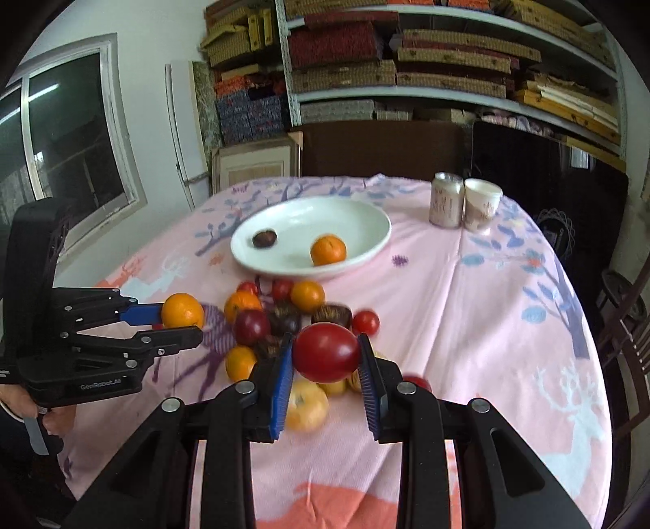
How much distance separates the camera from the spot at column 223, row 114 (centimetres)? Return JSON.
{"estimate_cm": 132.0}
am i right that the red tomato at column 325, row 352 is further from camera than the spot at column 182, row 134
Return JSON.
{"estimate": false}
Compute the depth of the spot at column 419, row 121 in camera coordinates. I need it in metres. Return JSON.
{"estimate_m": 0.933}
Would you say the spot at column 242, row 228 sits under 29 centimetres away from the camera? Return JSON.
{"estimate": false}
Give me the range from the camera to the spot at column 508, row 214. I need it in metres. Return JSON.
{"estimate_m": 0.426}
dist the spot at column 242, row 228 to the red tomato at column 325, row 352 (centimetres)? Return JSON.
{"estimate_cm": 36.7}
